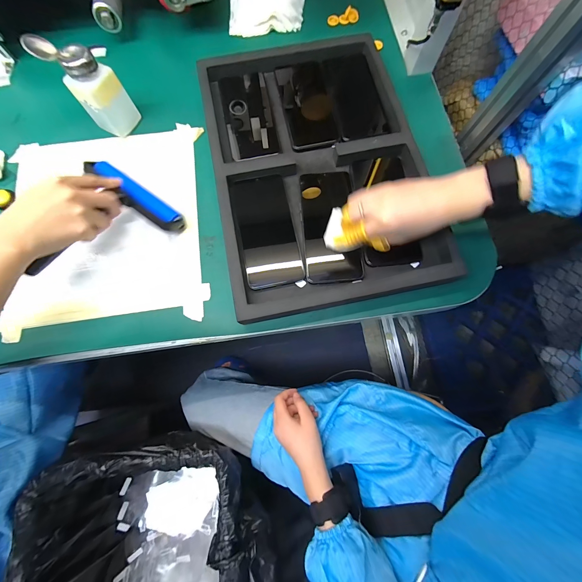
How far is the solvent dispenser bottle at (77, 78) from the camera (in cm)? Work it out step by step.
Endpoints: (30, 34), (129, 135)
Actual size ≈ 19.7 cm
Size in the image = √((129 - 30)² + (135 - 34)²) = 141 px
Focal length ≈ 270 px
Depth = focal length · actual size / size in the image = 270 · 19.7 / 141 = 37.7 cm
